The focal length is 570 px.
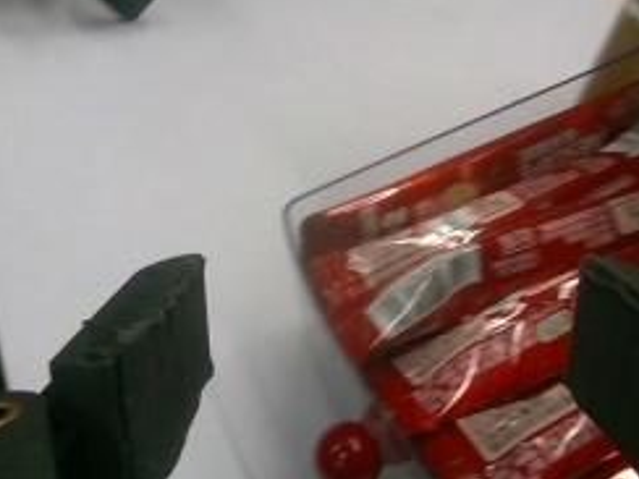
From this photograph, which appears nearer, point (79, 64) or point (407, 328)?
point (407, 328)

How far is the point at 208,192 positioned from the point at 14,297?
8.5 centimetres

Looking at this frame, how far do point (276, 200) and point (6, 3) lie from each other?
0.225 meters

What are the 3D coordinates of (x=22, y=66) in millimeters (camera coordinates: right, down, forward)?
(-152, -89, 298)

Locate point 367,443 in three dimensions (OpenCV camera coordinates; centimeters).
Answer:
(1.2, 4.9, 13.4)

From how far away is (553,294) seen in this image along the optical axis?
14.6cm

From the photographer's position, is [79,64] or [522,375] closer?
[522,375]

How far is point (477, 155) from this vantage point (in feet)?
0.562

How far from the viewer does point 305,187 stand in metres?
0.255

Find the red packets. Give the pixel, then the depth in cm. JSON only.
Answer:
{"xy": [517, 263], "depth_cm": 14.8}

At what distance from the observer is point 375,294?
0.476ft

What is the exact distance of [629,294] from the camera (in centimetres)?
8.1

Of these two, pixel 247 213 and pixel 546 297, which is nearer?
pixel 546 297

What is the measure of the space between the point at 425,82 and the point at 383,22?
77mm

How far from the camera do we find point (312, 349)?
19.6 centimetres

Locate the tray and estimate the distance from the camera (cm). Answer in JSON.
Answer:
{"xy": [517, 187], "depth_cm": 17.4}

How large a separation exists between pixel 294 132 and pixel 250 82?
0.163ft

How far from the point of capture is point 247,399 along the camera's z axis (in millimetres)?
181

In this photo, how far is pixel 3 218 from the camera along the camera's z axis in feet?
0.732
